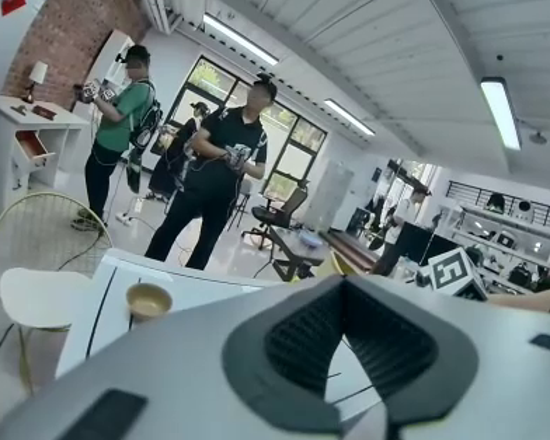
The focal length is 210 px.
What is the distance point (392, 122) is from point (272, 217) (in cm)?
255.3

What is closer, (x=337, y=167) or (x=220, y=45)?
(x=220, y=45)

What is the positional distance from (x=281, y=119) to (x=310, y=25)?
2.45 m

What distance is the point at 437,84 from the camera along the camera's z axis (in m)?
1.54

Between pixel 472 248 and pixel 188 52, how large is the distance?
5.83 metres

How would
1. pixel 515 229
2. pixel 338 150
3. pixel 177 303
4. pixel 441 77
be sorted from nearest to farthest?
1. pixel 177 303
2. pixel 441 77
3. pixel 515 229
4. pixel 338 150

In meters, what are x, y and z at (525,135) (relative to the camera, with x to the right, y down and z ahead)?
(2.786, -0.836, 1.180)

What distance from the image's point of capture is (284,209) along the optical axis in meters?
3.33

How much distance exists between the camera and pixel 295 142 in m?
4.46

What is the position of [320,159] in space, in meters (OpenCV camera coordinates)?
(0.983, -1.355, 4.522)

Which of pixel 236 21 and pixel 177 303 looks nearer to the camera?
pixel 177 303

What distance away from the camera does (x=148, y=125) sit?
5.335 feet

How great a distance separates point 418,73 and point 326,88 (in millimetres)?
1934

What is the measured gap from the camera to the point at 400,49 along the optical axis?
1.40 m

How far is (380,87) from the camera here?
224.6 cm

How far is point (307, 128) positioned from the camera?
4380 millimetres

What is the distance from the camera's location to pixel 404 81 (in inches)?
72.52
